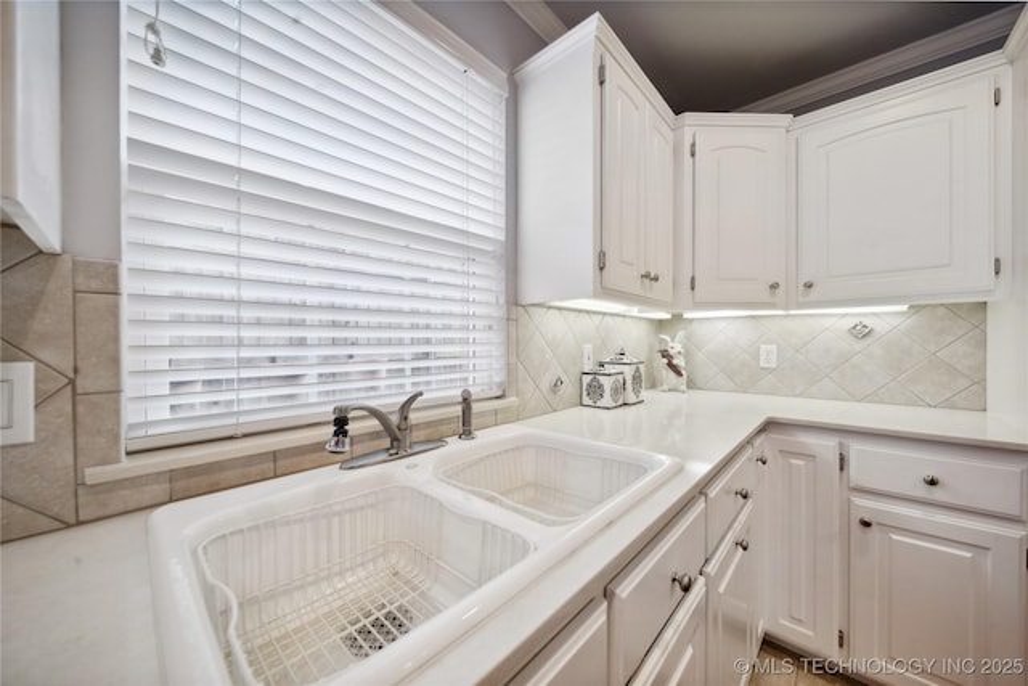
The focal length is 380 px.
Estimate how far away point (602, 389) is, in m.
1.660
